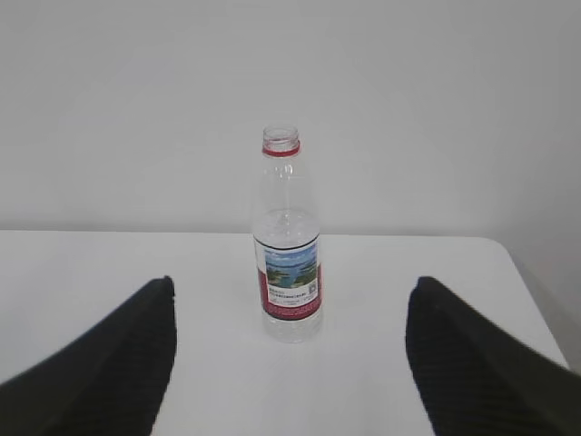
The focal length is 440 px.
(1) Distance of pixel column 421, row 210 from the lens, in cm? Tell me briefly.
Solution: In camera coordinates, pixel column 421, row 210 has a depth of 59.2 cm.
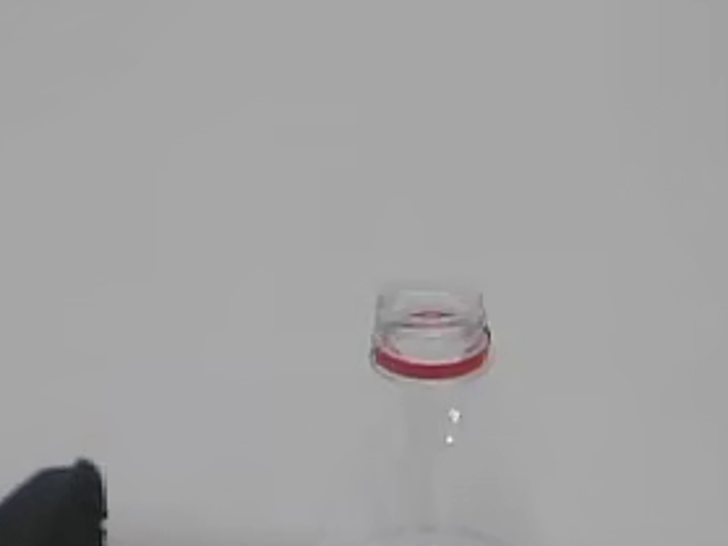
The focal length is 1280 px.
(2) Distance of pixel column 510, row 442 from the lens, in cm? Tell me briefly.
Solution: In camera coordinates, pixel column 510, row 442 has a depth of 55.4 cm.
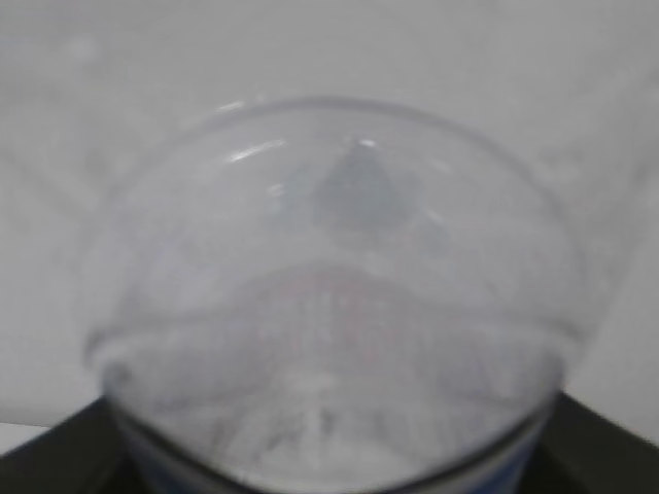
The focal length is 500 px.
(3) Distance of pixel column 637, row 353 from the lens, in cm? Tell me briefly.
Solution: In camera coordinates, pixel column 637, row 353 has a depth of 44.6 cm.
